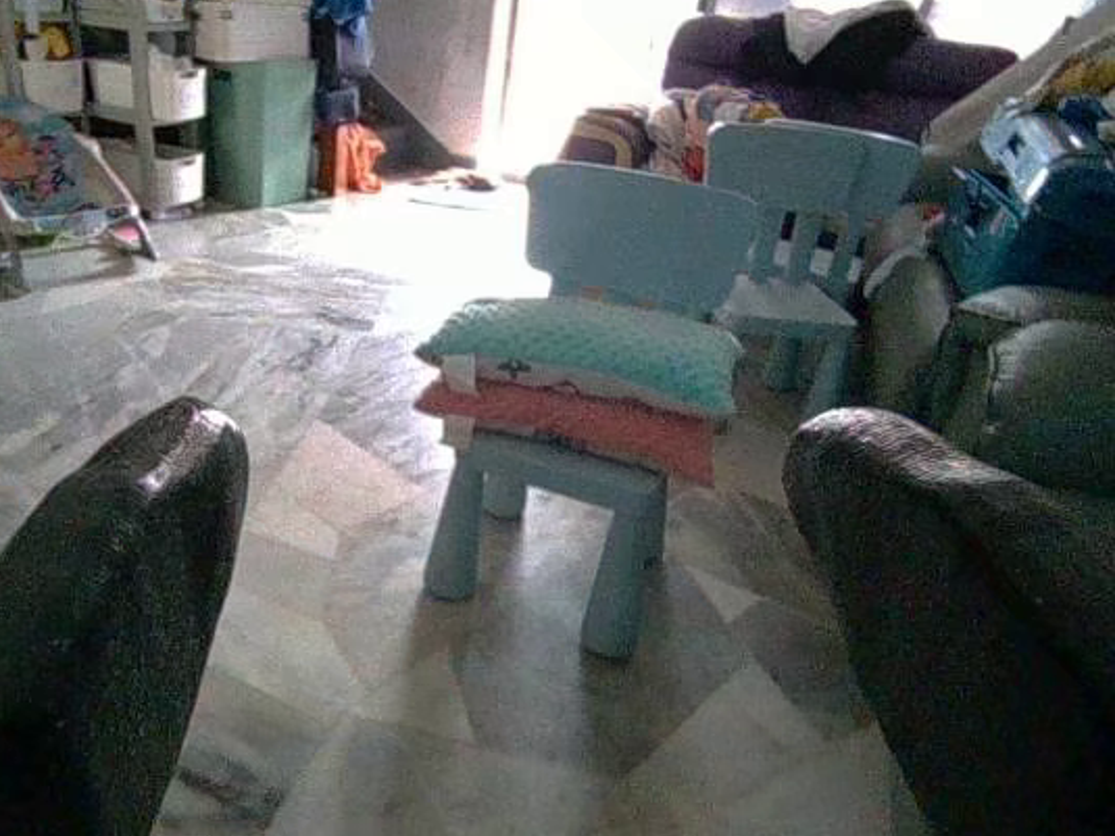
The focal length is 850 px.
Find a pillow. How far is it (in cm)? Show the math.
Pixel: (580, 345)
Edges: (434, 335), (734, 367)
Span in pixels = √((734 - 434)² + (367 - 335)²) = 302 px
Real span ≈ 41.8 cm
Distance from the camera = focal length × real span / span in pixels = 850 × 41.8 / 302 = 117.6 cm
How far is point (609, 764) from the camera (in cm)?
109.5
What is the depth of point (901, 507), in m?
0.081
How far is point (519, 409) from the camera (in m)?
1.201
